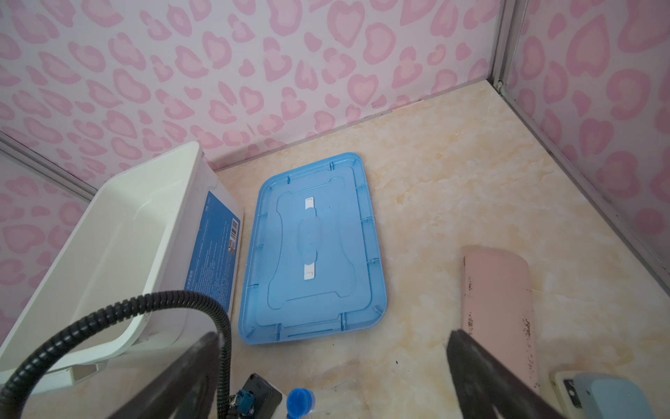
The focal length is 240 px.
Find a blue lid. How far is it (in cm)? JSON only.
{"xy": [315, 288], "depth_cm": 37.9}
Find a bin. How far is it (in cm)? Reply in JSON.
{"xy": [124, 242], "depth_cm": 45.6}
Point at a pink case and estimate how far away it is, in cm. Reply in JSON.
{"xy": [496, 301], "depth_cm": 27.0}
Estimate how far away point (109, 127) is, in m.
0.605
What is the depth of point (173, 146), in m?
0.652
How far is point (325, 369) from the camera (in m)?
0.319
